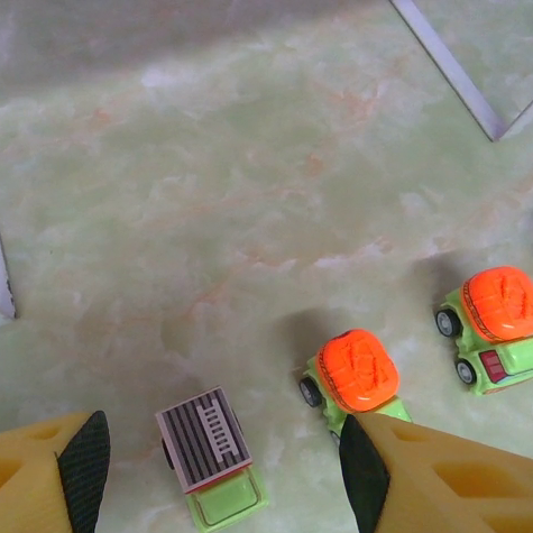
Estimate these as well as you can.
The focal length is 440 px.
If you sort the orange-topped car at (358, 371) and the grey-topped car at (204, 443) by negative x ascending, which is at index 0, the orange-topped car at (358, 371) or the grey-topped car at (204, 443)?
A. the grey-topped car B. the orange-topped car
B
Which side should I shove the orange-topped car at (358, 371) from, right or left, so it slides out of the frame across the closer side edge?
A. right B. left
B
